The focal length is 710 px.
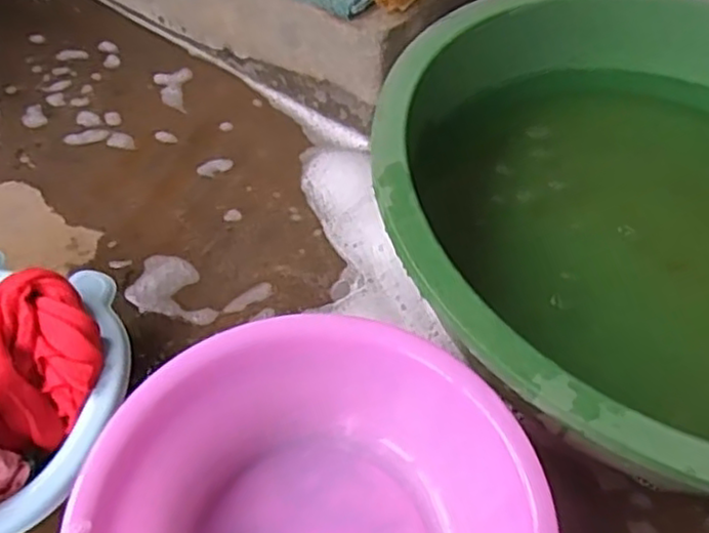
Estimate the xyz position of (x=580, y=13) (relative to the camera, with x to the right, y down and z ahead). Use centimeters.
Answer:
(32.6, -36.4, 99.8)

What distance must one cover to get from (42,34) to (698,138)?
1029mm

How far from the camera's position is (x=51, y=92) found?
3.492 feet

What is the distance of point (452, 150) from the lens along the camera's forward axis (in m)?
0.974

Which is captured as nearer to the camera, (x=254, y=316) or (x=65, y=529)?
(x=65, y=529)

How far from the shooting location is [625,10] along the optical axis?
994 millimetres

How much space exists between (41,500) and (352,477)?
0.284 metres

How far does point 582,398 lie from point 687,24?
2.210 feet

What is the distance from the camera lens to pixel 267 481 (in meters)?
0.719

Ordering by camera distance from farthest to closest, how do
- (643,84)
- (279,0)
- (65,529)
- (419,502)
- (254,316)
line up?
(643,84), (279,0), (254,316), (419,502), (65,529)

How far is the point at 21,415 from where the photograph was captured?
0.656m

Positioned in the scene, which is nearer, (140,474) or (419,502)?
(140,474)

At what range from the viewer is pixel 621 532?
701 millimetres

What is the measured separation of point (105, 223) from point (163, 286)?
5.24 inches

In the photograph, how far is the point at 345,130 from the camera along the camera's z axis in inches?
40.47

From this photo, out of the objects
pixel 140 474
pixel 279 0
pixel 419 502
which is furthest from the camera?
pixel 279 0

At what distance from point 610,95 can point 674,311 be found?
0.341 metres

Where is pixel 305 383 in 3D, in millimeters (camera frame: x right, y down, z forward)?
(-49, 121, 736)

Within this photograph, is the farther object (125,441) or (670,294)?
(670,294)

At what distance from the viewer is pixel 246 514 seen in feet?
2.294

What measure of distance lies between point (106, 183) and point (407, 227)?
0.468 m

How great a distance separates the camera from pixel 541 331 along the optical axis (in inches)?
35.73

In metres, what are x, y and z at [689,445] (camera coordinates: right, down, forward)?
(0.267, 0.142, 0.555)
